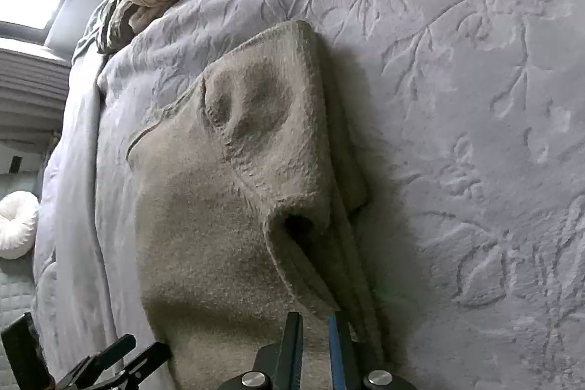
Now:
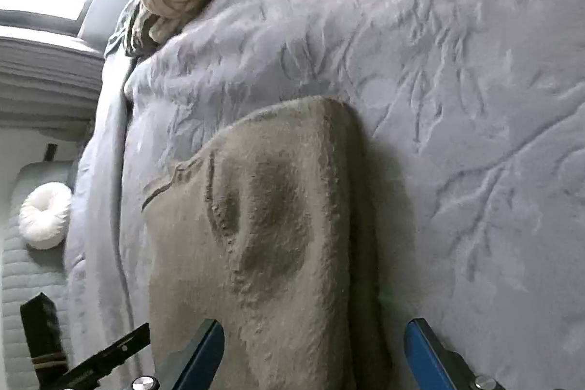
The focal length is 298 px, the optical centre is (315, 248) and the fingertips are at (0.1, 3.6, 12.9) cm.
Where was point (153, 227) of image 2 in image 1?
[142, 157]
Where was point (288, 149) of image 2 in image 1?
[270, 56]
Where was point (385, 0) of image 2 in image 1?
out of view
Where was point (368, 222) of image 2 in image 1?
[335, 95]
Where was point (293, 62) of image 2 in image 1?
[271, 12]
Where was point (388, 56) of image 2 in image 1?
out of view
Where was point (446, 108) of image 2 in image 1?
[382, 13]
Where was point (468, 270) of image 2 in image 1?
[412, 94]
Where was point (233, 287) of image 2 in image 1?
[225, 157]
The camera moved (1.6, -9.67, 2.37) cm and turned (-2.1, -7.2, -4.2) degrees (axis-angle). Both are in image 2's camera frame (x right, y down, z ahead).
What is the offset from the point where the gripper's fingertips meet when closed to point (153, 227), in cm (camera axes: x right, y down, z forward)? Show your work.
Same point in image 1: (142, 157)
Lens distortion: too large to triangulate
Estimated depth ≈ 25.1 cm
Right of the camera ≈ -15.3 cm
Down from the camera ≈ -2.0 cm
Offset = (right, down, depth) − fingertips = (-15.3, -2.0, 25.1) − (0.1, 3.6, 12.9) = (-15.4, -5.6, 12.2) cm
Is that point where the fingertips would close? no
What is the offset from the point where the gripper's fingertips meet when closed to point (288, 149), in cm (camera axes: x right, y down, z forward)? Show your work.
Same point in image 1: (270, 56)
Lens distortion: too large to triangulate
Estimated depth ≈ 15.4 cm
Right of the camera ≈ -1.4 cm
Down from the camera ≈ -5.3 cm
Offset = (right, down, depth) − fingertips = (-1.4, -5.3, 15.4) − (0.1, 3.6, 12.9) = (-1.5, -8.9, 2.5) cm
Is that point where the fingertips would close? no
